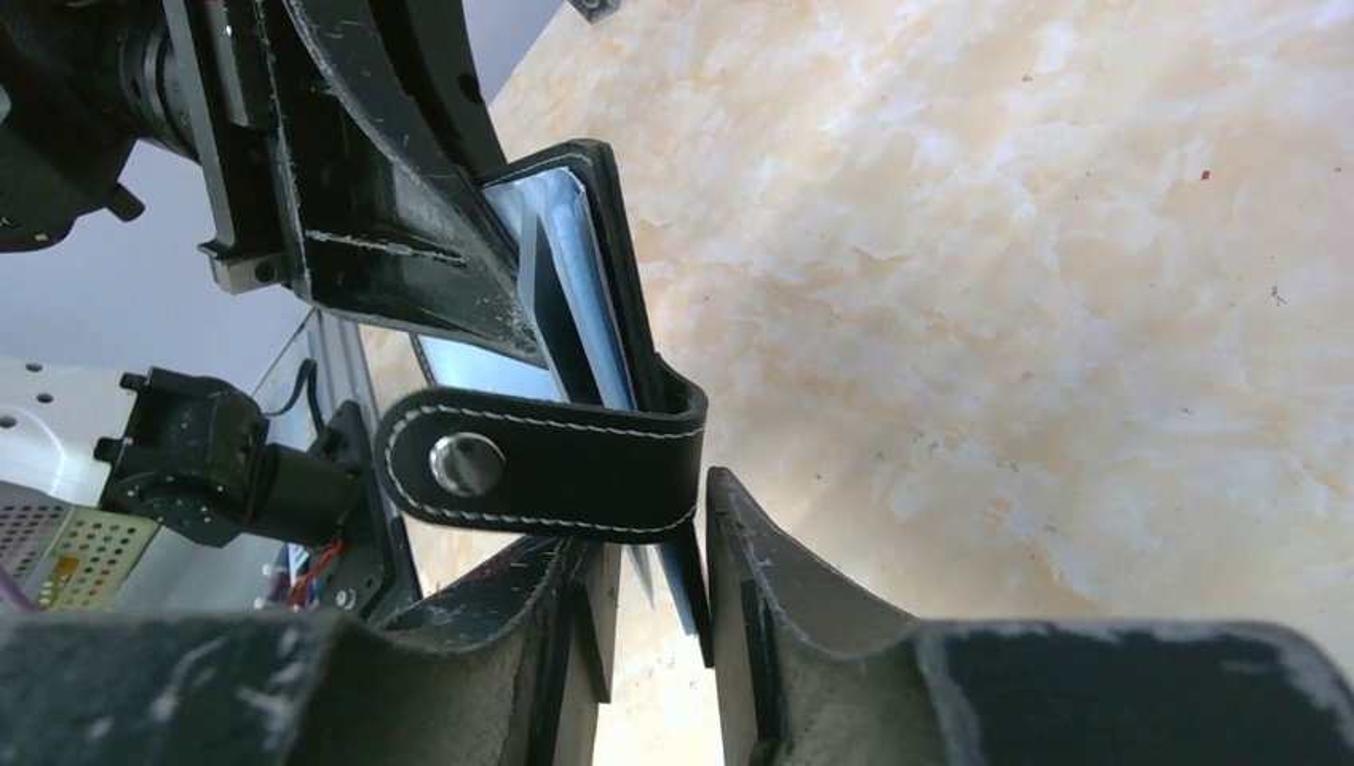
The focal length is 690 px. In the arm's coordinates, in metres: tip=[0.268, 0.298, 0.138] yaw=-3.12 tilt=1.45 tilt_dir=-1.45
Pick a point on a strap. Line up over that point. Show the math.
Strap: pixel (505, 463)
Where the gripper would land: (889, 598)
Error right in the image: about 0.019 m, ignoring height (the point only appears left of the landing spot because of the viewpoint)
Error up in the image: about -0.021 m, ignoring height (the point only appears above the landing spot because of the viewpoint)
Image right, in the arm's axes = (cos(yaw), sin(yaw)) = (cos(-3.12), sin(-3.12)) = (-1.000, -0.022)
Image up, in the arm's axes = (-sin(yaw), cos(yaw)) = (0.022, -1.000)
Move = error right * image right + error up * image up = 0.019 * (-1.000, -0.022) + (-0.021) * (0.022, -1.000) = (-0.019, 0.021) m
New position = tip + move = (0.268, 0.298) + (-0.019, 0.021) = (0.249, 0.319) m
Length of the move = sqrt((-0.019)^2 + 0.021^2) = 0.028 m
Lined up before moving (within 0.02 m)? 0.028 >= 0.02, so no
